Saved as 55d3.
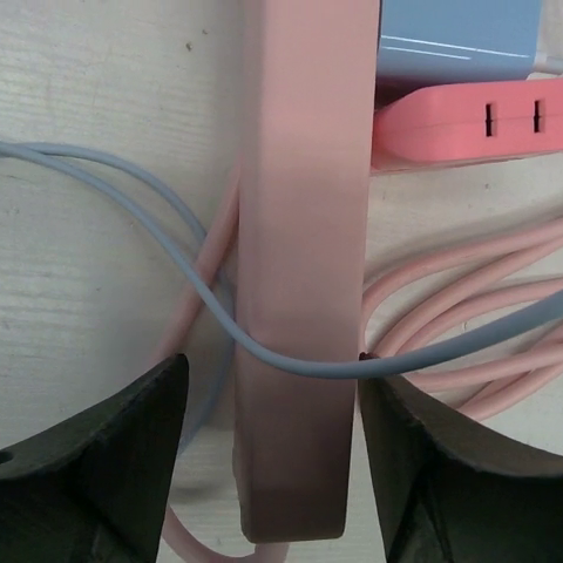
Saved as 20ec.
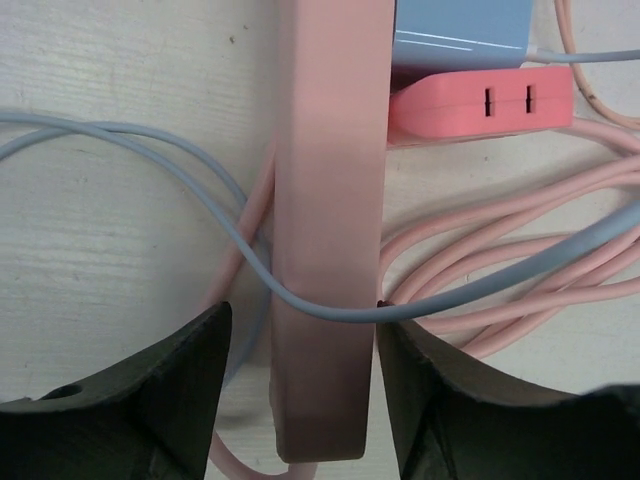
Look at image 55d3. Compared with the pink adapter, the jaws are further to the left in the image.
